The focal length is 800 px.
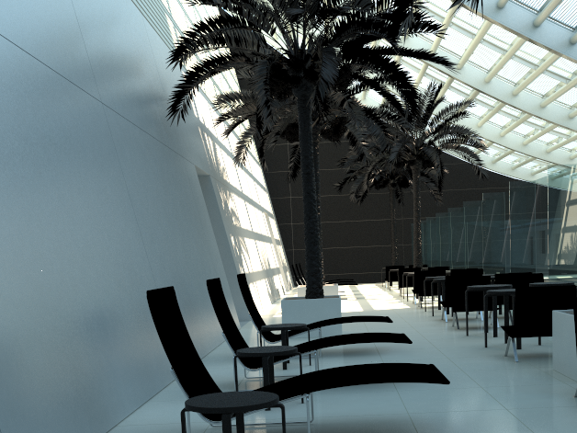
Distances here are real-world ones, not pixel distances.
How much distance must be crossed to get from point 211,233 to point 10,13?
8.52 m

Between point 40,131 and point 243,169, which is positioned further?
point 243,169

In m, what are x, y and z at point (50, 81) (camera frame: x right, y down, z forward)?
(-2.21, -1.22, 7.90)

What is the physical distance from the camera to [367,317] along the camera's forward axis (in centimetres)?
1109

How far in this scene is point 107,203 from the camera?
8554 mm

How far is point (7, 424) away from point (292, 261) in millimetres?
33938

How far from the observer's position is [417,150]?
27081 millimetres

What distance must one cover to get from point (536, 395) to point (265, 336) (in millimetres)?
4544

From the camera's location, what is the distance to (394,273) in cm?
3103

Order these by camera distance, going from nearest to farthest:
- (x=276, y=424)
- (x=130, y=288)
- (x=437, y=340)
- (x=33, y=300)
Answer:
1. (x=33, y=300)
2. (x=276, y=424)
3. (x=130, y=288)
4. (x=437, y=340)

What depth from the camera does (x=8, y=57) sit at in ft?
22.7

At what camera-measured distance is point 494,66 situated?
79.8 ft

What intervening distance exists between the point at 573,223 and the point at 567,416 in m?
7.67

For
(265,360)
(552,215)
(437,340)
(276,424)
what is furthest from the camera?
(552,215)

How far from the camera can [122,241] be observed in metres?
8.71

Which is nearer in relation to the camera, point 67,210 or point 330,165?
point 67,210

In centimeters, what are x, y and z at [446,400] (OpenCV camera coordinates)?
(141, 163, 696)

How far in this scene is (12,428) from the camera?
4.73 metres

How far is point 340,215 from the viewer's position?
38.5 metres

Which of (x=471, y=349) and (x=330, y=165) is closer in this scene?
(x=471, y=349)

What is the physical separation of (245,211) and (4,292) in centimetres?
1874

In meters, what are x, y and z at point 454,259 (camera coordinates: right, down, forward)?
(5.06, 1.31, 24.41)

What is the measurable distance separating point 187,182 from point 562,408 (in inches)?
368
